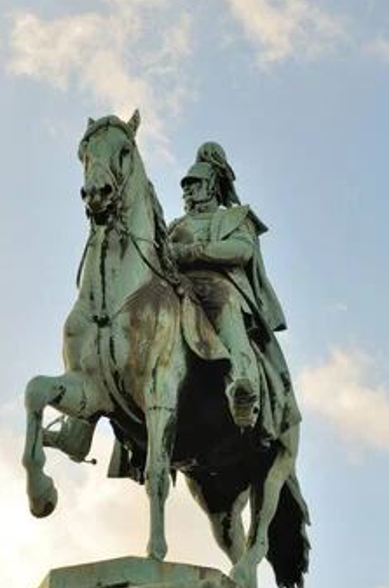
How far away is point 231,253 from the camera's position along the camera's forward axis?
32.2ft

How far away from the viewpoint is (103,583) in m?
8.08

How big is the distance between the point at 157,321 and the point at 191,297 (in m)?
0.51

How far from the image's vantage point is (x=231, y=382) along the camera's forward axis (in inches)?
355

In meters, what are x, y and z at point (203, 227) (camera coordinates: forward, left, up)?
(10.25, -0.07, 0.49)

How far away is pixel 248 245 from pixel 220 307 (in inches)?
29.8

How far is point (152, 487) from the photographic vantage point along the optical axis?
8.47 m

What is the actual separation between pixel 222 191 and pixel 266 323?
4.46 ft

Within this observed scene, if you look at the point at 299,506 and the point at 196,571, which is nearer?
the point at 196,571

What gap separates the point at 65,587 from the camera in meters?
8.22

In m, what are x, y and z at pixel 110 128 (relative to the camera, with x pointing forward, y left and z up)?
(9.21, 0.55, 1.10)

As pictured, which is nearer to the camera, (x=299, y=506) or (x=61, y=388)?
(x=61, y=388)

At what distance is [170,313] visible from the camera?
8939mm

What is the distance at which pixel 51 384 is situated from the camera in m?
8.59

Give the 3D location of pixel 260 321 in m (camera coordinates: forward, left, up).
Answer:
(9.90, -0.48, -0.20)

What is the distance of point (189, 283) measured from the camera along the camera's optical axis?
946 cm

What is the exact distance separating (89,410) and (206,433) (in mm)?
1075

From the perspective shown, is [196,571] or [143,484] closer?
[196,571]

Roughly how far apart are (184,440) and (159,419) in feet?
3.06

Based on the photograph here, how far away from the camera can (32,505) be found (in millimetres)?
8507

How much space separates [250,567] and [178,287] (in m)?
1.98
